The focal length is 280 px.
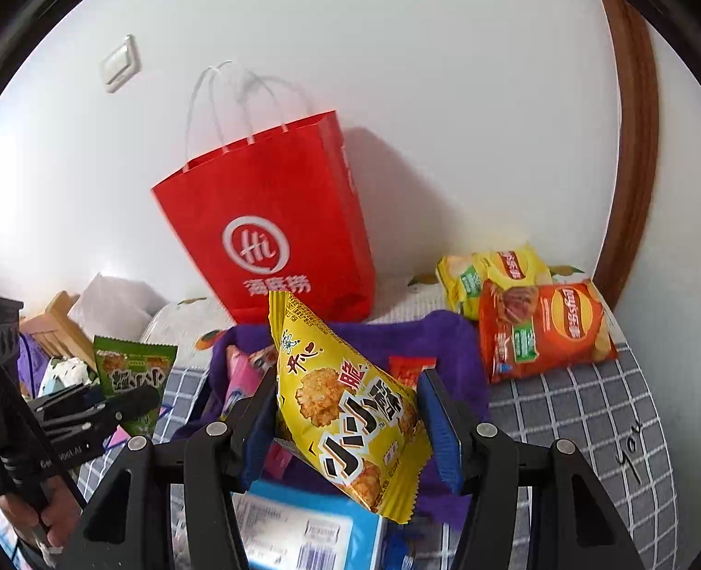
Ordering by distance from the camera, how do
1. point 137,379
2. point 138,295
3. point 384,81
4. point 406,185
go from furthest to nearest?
point 138,295 → point 406,185 → point 384,81 → point 137,379

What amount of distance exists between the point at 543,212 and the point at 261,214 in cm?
42.1

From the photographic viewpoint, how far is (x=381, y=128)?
332 millimetres

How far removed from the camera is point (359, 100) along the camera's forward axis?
0.310 m

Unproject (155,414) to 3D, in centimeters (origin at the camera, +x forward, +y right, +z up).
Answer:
(15.1, -14.1, -9.0)

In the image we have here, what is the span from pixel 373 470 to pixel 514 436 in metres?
0.248

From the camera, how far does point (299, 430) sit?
3.03 inches

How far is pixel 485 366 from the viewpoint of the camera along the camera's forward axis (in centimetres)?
27.1

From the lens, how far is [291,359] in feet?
0.303

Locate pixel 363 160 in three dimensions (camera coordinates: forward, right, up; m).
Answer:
(0.363, 0.017, 0.172)

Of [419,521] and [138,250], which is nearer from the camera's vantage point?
[419,521]

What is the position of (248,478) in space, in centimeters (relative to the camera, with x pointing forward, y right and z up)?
(6.1, -2.8, -5.3)

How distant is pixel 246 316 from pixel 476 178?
0.403 m

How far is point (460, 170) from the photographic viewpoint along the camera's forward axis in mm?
358

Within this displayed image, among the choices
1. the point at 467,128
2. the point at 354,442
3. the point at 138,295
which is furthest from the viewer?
the point at 138,295

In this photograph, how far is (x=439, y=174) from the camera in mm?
365

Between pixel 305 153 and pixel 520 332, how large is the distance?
29.1cm

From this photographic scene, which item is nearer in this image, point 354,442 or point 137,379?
point 354,442

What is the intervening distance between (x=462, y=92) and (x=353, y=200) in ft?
0.694

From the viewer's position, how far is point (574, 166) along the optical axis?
0.313m

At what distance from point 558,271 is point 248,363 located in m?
0.504

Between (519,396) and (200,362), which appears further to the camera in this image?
(200,362)

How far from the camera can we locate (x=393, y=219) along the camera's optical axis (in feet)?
1.373
